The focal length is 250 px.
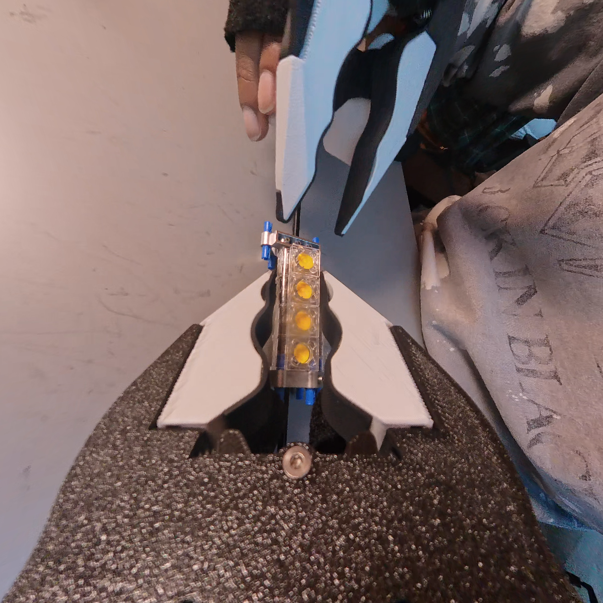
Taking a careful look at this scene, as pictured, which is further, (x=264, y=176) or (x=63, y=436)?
(x=264, y=176)

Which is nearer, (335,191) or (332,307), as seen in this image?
(332,307)

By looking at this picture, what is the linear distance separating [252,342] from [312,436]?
10.0 centimetres

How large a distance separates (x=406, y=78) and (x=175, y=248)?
0.489 feet

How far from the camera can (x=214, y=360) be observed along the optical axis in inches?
3.17

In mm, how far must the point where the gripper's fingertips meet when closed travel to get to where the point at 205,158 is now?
103

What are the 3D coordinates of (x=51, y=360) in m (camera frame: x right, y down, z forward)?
(-0.102, 0.024, 0.104)

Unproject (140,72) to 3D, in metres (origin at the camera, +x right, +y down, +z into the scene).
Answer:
(-0.100, -0.143, 0.158)

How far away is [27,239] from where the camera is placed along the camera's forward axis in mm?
109

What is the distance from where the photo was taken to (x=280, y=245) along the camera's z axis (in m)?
0.142

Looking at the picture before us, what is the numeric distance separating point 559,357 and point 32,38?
349mm

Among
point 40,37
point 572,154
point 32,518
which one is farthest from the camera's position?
point 572,154

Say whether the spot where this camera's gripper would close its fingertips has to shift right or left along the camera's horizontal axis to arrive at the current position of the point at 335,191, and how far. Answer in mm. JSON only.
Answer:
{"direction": "right", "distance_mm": 31}

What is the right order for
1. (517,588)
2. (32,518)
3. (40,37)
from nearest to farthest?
(517,588) → (32,518) → (40,37)

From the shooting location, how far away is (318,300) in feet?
0.436

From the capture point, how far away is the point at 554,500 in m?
0.195

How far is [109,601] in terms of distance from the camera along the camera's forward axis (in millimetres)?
36

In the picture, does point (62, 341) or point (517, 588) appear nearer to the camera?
point (517, 588)

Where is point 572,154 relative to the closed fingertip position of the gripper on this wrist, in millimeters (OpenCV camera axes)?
(180, -83, 15)

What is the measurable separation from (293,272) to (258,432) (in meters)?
0.089

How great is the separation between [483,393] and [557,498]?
7.7cm

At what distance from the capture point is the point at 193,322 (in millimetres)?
137

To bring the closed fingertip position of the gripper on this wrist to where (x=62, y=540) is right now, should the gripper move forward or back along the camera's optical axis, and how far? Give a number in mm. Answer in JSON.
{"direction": "back", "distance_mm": 108}

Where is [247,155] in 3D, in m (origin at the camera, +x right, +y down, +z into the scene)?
(-0.040, -0.108, 0.187)

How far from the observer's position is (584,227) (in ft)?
0.522

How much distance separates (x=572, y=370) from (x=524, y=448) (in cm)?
6.2

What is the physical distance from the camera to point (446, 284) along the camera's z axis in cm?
23.1
